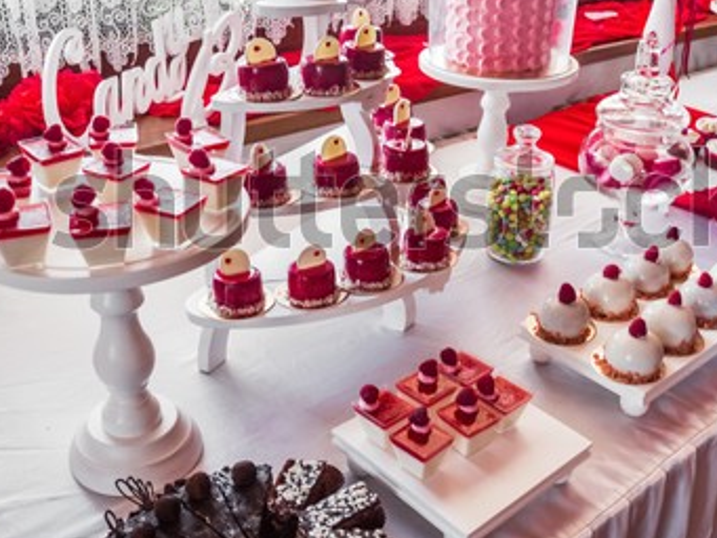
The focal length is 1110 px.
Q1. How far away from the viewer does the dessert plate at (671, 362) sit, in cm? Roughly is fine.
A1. 139

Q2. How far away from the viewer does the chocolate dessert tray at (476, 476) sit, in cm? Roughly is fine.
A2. 119

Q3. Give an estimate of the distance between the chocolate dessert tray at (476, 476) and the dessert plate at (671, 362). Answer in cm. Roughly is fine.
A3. 34

